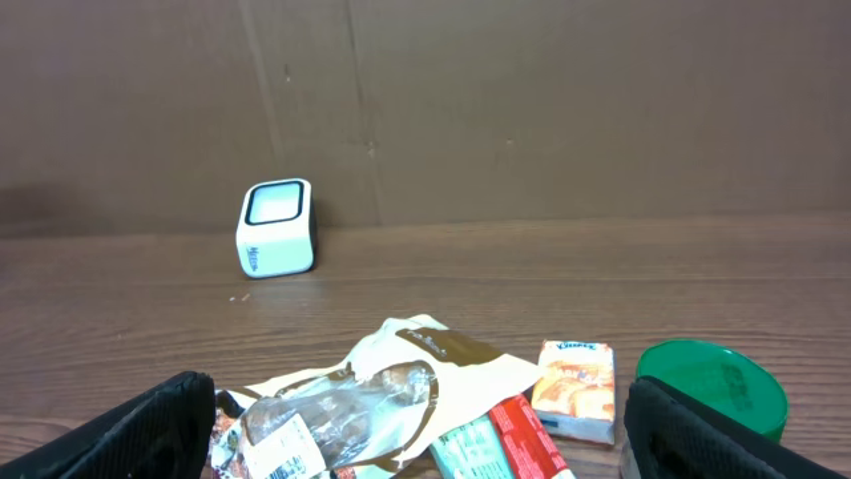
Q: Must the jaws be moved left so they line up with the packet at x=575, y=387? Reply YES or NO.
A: NO
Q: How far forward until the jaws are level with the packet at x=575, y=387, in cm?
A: 15 centimetres
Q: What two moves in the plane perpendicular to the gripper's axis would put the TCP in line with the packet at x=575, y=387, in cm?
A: right 10 centimetres, then down 15 centimetres
